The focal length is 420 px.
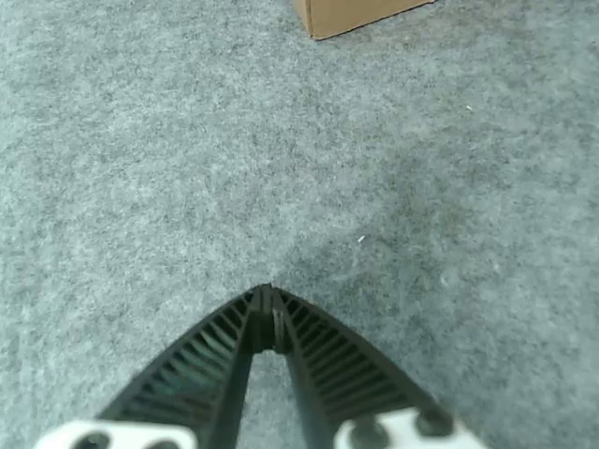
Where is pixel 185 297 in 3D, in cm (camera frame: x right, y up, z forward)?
(-4.6, -3.0, 17.3)

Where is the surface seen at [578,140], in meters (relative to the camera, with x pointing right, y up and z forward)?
(0.122, 0.036, 0.183)

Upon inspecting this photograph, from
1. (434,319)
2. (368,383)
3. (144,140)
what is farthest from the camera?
(144,140)

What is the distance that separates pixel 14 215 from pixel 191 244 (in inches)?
3.44

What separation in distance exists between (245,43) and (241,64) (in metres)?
0.014

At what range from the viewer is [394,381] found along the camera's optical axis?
0.085 m

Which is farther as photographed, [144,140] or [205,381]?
[144,140]

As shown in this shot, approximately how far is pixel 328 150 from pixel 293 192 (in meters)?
0.026

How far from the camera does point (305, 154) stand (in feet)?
0.635

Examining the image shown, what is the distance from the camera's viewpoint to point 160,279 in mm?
177

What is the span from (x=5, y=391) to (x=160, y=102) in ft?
0.473

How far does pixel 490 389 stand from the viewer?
5.90 inches

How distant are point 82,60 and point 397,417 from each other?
0.240m

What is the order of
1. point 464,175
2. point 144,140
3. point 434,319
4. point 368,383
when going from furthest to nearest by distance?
point 144,140
point 464,175
point 434,319
point 368,383

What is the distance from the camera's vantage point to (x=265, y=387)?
0.515 ft

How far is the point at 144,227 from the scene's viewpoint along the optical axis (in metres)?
0.187

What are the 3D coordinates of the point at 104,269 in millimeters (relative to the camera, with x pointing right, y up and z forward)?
(-83, -19, 182)

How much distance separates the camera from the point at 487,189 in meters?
0.179

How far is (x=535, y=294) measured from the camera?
0.528ft

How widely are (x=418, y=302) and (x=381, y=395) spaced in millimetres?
87

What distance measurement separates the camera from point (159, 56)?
0.744ft

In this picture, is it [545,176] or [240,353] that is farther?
[545,176]
